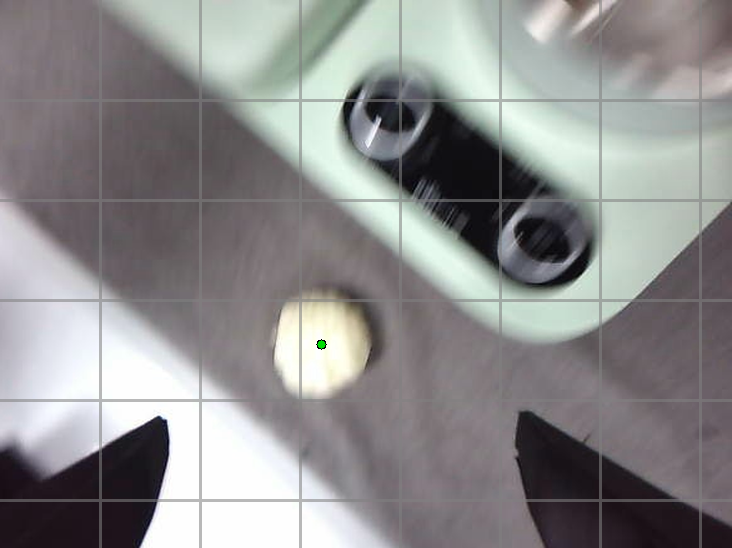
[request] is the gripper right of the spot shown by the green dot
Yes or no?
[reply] Yes.
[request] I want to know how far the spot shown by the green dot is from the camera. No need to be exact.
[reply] 30 centimeters.
